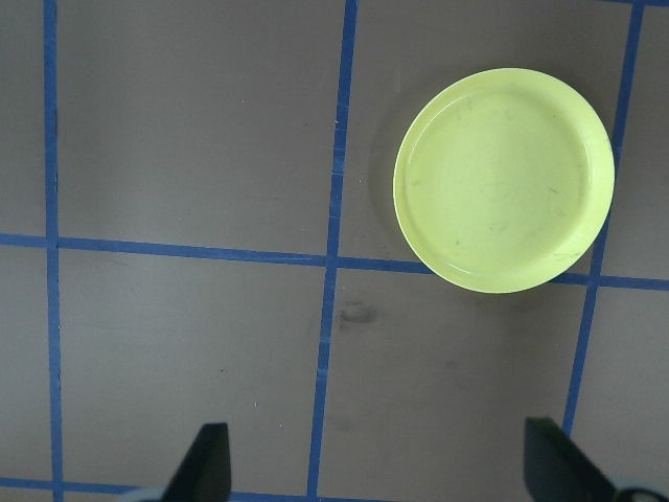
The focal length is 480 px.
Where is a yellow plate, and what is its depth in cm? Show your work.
Location: (503, 183)
Endpoints: (503, 68), (503, 291)
Span in pixels = 291 - 68 = 223 px
Actual span: about 18.5 cm
Depth = focal length * actual span / span in pixels = 480 * 18.5 / 223 = 39.8 cm
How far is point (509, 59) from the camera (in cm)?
40.0
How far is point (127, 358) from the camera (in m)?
0.441
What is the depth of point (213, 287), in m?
0.431
